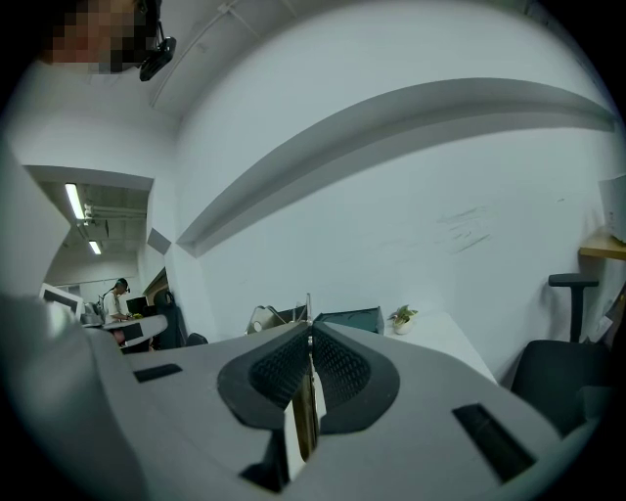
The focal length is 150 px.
distance camera to the container at pixel x=349, y=320 (meters)	0.475
the spot at x=447, y=257 or the spot at x=281, y=245 nearer camera	spot at x=447, y=257
estimated depth of the spot at x=226, y=336 (meters)	0.971
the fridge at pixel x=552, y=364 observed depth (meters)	no fridge visible
